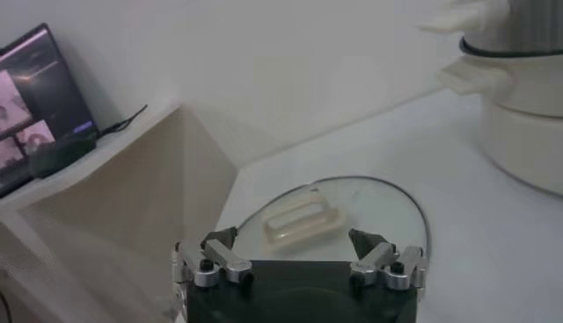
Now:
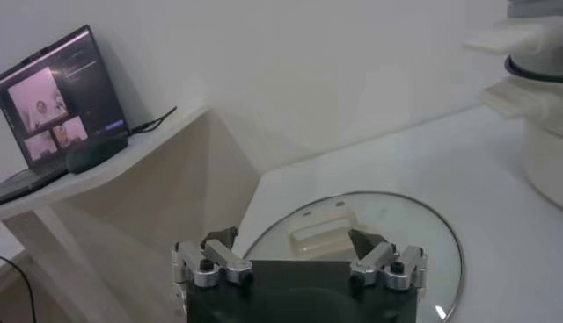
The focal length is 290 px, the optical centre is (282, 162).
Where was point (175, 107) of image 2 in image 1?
[145, 106]
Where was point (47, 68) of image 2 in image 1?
[4, 71]
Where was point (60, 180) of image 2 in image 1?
[24, 186]
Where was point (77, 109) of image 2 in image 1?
[41, 112]
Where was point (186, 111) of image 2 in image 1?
[157, 108]
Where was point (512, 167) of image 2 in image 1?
[474, 143]
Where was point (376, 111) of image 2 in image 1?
[348, 98]
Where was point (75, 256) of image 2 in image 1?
[52, 266]
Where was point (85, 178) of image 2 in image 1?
[52, 181]
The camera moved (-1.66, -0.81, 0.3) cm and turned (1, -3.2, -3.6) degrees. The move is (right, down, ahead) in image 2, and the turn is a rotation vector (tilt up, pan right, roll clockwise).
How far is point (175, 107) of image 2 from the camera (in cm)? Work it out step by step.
Match in image 1: (145, 106)
Lens distortion: small
Corrected for the turn = (145, 106) rotated by (-1, 3.2, 3.6) degrees = (168, 105)
Parallax in x = 168 - 175 = -7 px, too small to triangulate
Depth ~ 67.9 cm
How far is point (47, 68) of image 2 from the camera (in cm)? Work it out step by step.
Match in image 1: (4, 71)
Lens distortion: small
Corrected for the turn = (4, 71) rotated by (-1, 3.2, 3.6) degrees = (41, 65)
Parallax in x = 41 - 47 = -6 px, too small to triangulate
Depth ~ 66.9 cm
